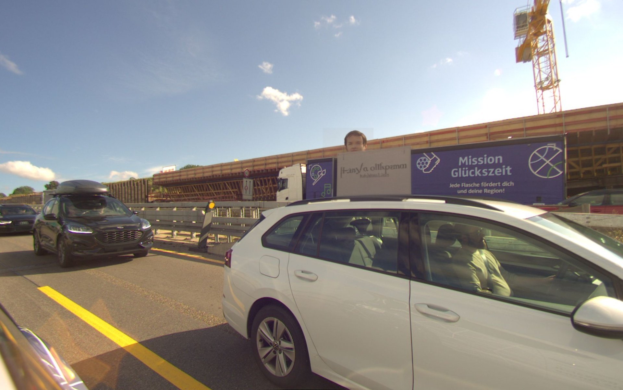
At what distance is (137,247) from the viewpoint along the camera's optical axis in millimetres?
7852

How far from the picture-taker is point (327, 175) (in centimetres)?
2041

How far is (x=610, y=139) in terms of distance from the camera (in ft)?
57.2

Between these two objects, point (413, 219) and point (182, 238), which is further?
point (182, 238)

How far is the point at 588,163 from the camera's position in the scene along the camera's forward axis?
41.2ft

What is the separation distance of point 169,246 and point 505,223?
34.4 ft

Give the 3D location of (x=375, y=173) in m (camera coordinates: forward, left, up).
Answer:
(18.28, -3.92, 1.12)

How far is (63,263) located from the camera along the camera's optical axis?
727 cm

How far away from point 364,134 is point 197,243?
1791cm

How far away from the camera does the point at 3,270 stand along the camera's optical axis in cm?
710

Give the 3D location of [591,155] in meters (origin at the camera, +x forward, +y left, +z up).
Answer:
(12.55, -11.04, 1.44)

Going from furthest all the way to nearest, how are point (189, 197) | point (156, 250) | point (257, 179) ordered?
1. point (189, 197)
2. point (257, 179)
3. point (156, 250)

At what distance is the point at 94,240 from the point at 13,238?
37.0 feet

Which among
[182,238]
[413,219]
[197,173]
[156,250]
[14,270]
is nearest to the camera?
[413,219]

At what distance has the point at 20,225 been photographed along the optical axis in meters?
15.3

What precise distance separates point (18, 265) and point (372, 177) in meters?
15.3

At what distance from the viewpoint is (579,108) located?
677 inches

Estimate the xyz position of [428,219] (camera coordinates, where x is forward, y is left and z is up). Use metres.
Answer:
(2.04, -0.77, -0.15)

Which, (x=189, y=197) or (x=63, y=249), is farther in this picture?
(x=189, y=197)

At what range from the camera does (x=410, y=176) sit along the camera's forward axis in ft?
55.8

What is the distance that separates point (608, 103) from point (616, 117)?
31.7 inches

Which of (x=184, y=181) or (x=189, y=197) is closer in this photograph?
(x=184, y=181)

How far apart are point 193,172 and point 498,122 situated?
33.2 metres
